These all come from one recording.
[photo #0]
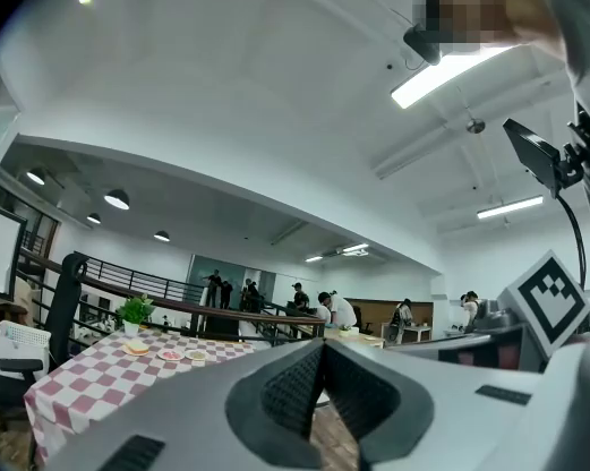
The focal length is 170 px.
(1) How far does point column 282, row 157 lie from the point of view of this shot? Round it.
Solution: roughly 7 ft
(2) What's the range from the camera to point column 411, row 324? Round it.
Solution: roughly 11 ft
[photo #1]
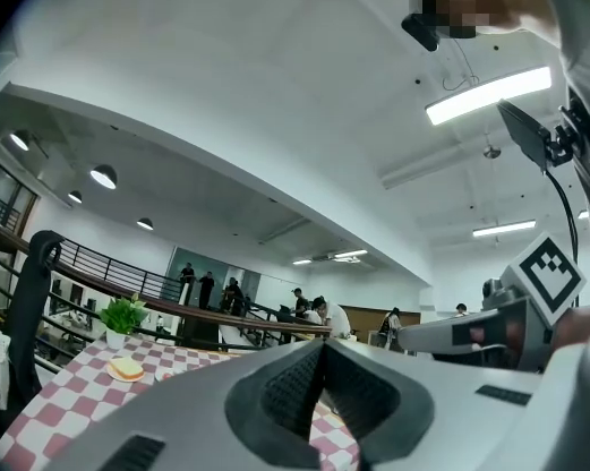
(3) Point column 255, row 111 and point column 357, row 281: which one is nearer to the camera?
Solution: point column 255, row 111
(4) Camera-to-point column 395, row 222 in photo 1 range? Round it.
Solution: roughly 9 ft
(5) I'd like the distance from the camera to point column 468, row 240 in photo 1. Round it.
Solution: roughly 10 ft
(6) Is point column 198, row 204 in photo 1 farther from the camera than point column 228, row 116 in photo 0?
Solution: yes
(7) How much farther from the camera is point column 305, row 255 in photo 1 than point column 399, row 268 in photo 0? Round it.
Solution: 7 ft
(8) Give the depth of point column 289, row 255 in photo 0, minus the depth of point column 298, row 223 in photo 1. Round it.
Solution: 6 ft
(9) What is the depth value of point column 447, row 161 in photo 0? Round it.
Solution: roughly 7 ft
